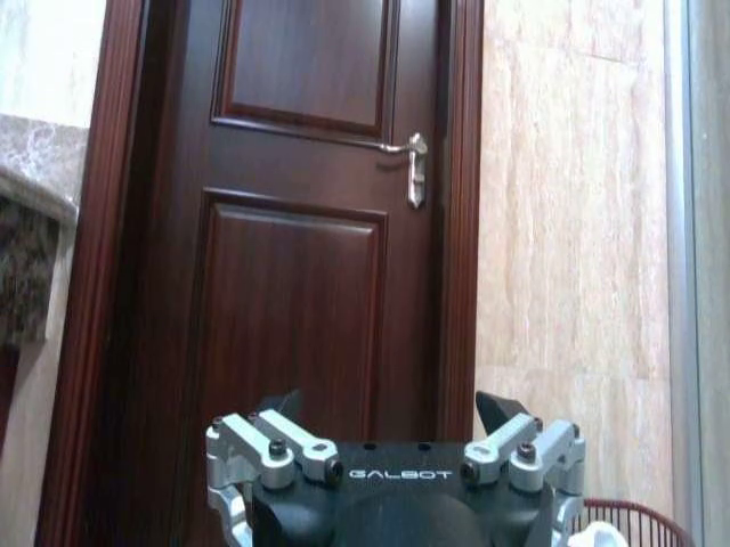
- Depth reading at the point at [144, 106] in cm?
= 83.9
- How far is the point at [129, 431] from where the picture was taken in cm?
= 83.7
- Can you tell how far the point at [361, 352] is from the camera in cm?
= 92.0
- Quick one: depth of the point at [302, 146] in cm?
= 95.0
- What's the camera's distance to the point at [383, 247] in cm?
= 95.0
